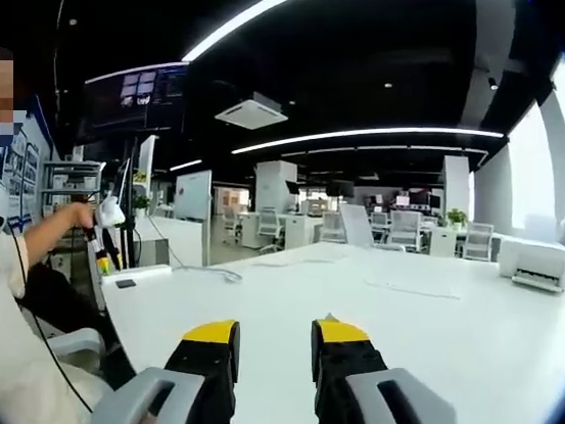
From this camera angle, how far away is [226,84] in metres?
2.732

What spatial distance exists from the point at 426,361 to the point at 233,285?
0.460 meters

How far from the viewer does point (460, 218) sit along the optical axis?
8.497ft

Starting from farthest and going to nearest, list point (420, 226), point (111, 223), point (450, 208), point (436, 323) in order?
point (450, 208) > point (420, 226) > point (111, 223) > point (436, 323)

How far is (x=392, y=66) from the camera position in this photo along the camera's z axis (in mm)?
2020

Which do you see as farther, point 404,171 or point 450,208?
point 404,171

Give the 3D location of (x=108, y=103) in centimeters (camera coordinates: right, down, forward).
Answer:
(-78.9, -51.9, 65.3)

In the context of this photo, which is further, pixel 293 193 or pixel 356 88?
pixel 293 193

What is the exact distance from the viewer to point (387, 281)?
57.5cm

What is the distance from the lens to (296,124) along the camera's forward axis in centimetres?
418.7

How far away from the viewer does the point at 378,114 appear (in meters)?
3.414

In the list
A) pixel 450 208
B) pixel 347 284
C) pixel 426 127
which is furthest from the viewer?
pixel 450 208

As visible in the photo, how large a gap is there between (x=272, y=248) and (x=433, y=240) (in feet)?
9.939

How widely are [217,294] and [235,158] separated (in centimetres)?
488.0

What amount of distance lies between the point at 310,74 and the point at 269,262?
275.3cm

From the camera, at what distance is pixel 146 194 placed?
289.1 centimetres

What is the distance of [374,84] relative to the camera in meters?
2.517

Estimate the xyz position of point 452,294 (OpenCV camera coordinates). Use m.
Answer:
(0.468, 0.216, 0.420)

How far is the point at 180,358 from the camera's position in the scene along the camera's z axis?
62 mm

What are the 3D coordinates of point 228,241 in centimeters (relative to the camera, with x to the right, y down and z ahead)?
(-131.3, 71.4, 508.0)

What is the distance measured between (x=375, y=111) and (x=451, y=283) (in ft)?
12.014

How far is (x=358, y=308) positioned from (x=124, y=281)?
57.6 centimetres
